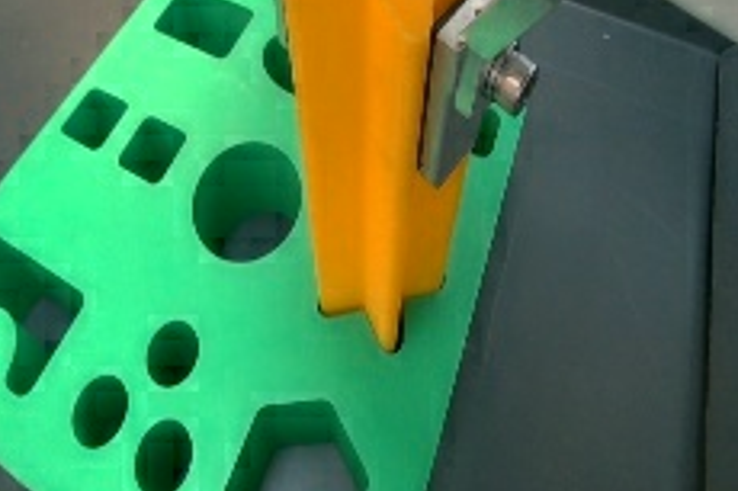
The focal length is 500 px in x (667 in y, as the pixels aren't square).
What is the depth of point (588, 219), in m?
0.286
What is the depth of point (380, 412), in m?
0.192
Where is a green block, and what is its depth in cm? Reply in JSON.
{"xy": [162, 402], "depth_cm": 19.5}
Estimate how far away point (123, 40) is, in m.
0.286
